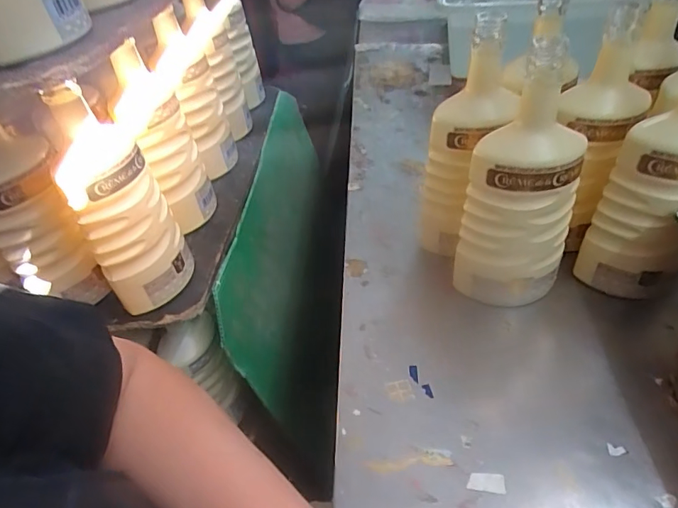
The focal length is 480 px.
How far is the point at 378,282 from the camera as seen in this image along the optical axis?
0.544 metres

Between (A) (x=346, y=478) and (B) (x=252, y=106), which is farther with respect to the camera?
(B) (x=252, y=106)

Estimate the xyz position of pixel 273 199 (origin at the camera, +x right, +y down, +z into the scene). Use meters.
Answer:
(-0.103, -0.087, 0.756)

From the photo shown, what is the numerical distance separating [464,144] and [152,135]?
0.320m

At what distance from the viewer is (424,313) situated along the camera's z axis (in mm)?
504

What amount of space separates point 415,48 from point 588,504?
2.948 ft

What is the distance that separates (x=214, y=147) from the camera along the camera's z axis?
667 mm

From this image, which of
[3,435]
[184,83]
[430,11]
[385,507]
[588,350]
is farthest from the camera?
[430,11]

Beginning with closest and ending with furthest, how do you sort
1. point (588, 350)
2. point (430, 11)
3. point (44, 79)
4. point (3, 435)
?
point (3, 435) < point (44, 79) < point (588, 350) < point (430, 11)

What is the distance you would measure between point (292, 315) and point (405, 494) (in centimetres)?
42.0

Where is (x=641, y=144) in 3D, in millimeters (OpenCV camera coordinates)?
(262, -95, 415)

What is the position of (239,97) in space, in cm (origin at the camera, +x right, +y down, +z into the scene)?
(-14.8, -23.3, 71.3)

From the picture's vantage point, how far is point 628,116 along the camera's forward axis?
1.521 feet

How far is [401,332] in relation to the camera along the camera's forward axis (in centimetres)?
48.9

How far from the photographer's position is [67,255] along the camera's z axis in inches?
18.67

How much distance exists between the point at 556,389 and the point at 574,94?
0.947ft

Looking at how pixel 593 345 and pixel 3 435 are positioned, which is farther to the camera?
pixel 593 345

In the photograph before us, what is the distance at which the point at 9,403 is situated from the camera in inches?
8.67

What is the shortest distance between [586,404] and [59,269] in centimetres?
51.0

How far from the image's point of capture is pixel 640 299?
0.503 m

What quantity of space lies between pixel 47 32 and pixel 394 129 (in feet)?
1.819

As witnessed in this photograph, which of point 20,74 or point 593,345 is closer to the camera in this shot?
point 20,74

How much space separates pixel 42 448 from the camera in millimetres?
226
